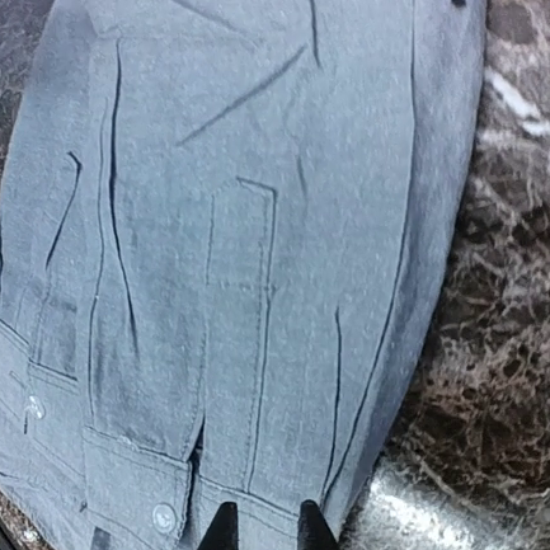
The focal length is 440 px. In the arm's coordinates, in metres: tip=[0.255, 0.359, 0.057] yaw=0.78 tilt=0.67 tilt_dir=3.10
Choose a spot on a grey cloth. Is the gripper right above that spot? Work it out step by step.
Grey cloth: pixel (236, 169)
Spot straight below the gripper: (327, 468)
Offset right in the image ≈ -0.030 m
Offset up in the image ≈ 0.097 m
Image right, in the arm's axes = (cos(yaw), sin(yaw)) = (cos(0.78), sin(0.78)) = (0.711, 0.703)
Image up, in the arm's axes = (-sin(yaw), cos(yaw)) = (-0.703, 0.711)
Move = offset right × image right + offset up × image up = -0.030 × (0.711, 0.703) + 0.097 × (-0.703, 0.711) = (-0.090, 0.048) m
Goal = tip + move = (0.255, 0.359) + (-0.090, 0.048) = (0.165, 0.407) m
Length of the move = √((-0.090)² + 0.048²) = 0.102 m
Lined up (within 0.02 m)? 0.102 ≥ 0.02, so no
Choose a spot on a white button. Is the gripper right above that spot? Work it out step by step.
White button: pixel (164, 516)
Spot straight below the gripper: (327, 468)
Offset right in the image ≈ -0.065 m
Offset up in the image ≈ -0.031 m
Image right, in the arm's axes = (cos(yaw), sin(yaw)) = (cos(0.78), sin(0.78)) = (0.711, 0.703)
Image up, in the arm's axes = (-sin(yaw), cos(yaw)) = (-0.703, 0.711)
Move = offset right × image right + offset up × image up = -0.065 × (0.711, 0.703) + (-0.031) × (-0.703, 0.711) = (-0.024, -0.068) m
Goal = tip + move = (0.255, 0.359) + (-0.024, -0.068) = (0.231, 0.291) m
Length of the move = √((-0.024)² + (-0.068)²) = 0.072 m
Lined up (within 0.02 m)? 0.072 ≥ 0.02, so no
